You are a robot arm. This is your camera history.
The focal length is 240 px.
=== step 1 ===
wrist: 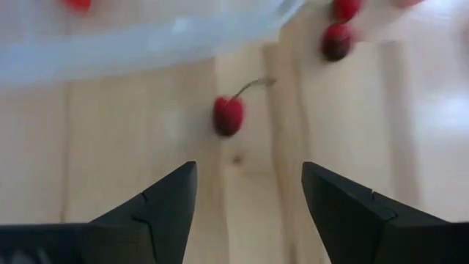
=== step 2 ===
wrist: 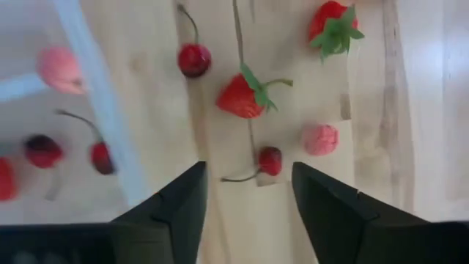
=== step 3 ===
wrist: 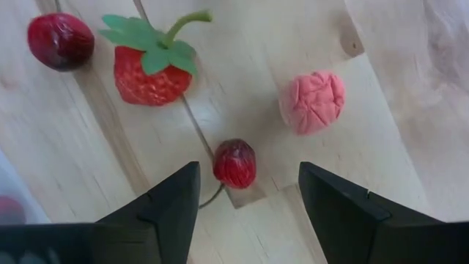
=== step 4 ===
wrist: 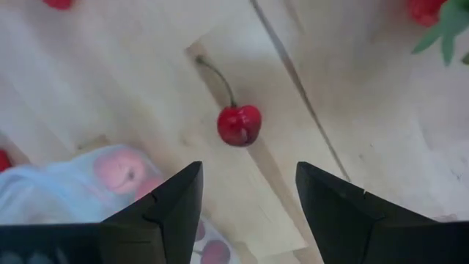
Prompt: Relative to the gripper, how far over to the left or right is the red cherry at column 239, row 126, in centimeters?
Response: 0.8cm left.

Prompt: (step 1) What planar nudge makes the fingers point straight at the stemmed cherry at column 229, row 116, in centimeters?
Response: 1.4cm left / 1.5cm up.

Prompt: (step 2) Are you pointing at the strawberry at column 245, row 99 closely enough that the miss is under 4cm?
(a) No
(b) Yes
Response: b

